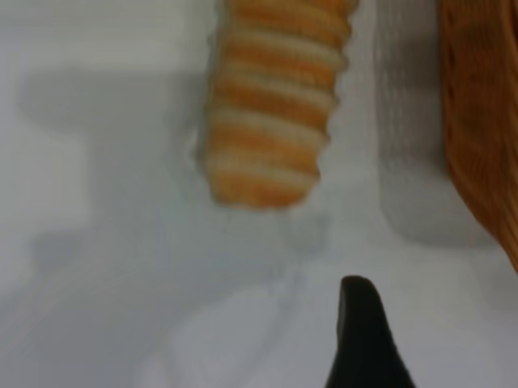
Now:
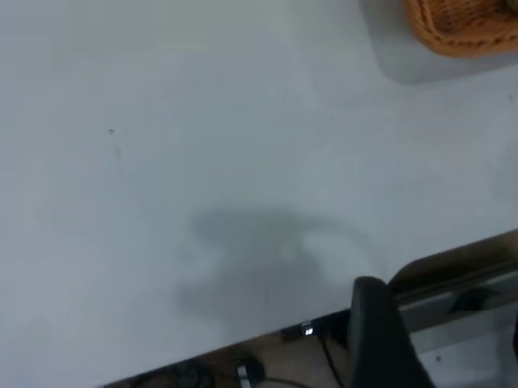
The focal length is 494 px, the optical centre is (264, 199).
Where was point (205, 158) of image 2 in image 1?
[59, 311]
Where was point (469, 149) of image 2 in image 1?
[467, 349]
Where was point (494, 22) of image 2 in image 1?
out of view
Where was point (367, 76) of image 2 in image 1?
[357, 219]
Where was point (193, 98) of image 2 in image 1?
[57, 200]
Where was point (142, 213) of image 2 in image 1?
out of view
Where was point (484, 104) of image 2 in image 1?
[500, 290]
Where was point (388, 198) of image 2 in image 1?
out of view
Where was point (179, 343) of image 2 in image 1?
out of view
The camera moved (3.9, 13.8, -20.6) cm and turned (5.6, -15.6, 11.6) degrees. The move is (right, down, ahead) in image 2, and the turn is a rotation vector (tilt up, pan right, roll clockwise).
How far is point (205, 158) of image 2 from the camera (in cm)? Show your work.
Same point in image 1: (59, 311)
Lens distortion: small
Corrected for the turn = (59, 311) rotated by (-5.6, 15.6, -11.6) degrees = (229, 379)
Disparity in y = 379 - 158 = 221 px
Pixels from centre = 379 - 199 = 180 px
Depth = (focal length * move down - pixels from centre * move ahead) / disparity = (494 * 13.8 - 180 * (-20.6)) / 221 = (6817.2 - (-3708)) / 221 = 10525.2 / 221 = 47.6 cm
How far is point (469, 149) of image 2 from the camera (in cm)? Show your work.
Same point in image 1: (467, 349)
Lens distortion: small
Corrected for the turn = (467, 349) rotated by (-5.6, 15.6, -11.6) degrees = (700, 367)
Disparity in x = 700 - 469 = 231 px
Pixels from centre = 700 - 264 = 436 px
Depth = (focal length * move right - pixels from centre * move ahead) / disparity = (494 * 3.9 - 436 * (-20.6)) / 231 = (1926.6 - (-8981.6)) / 231 = 10908.2 / 231 = 47.2 cm
